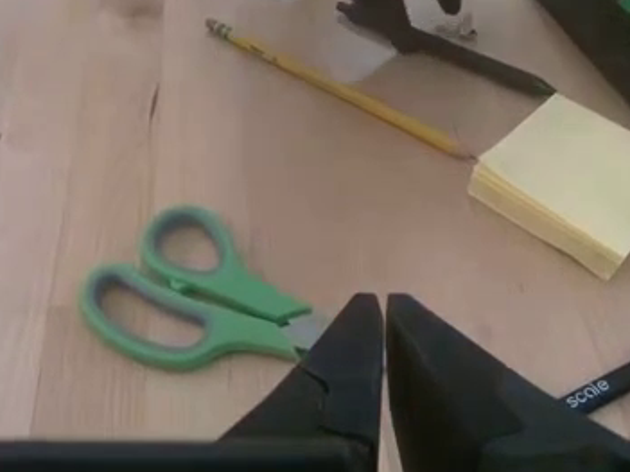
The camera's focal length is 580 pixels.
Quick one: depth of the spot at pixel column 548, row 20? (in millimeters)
351 mm.
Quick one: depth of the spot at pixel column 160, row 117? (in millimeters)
331 mm.
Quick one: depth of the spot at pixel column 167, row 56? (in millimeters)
359 mm.
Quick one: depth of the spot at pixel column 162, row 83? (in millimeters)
347 mm.
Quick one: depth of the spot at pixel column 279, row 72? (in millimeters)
344 mm.
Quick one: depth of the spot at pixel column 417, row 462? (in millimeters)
88 mm.
